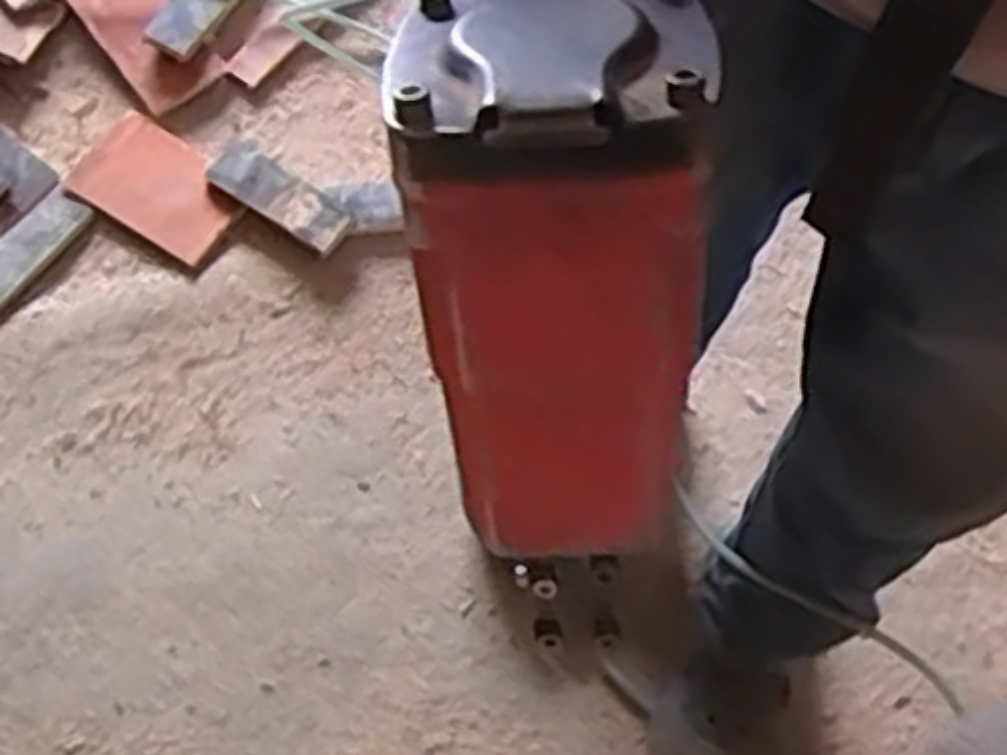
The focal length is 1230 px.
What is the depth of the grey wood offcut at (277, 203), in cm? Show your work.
Edges: (218, 154), (342, 240)
Actual size ≈ 17.5 cm
Size in the image = sqrt((342 - 218)^2 + (240 - 154)^2) = 151 px
Depth = focal length * actual size / size in the image = 1230 * 17.5 / 151 = 142.5 cm
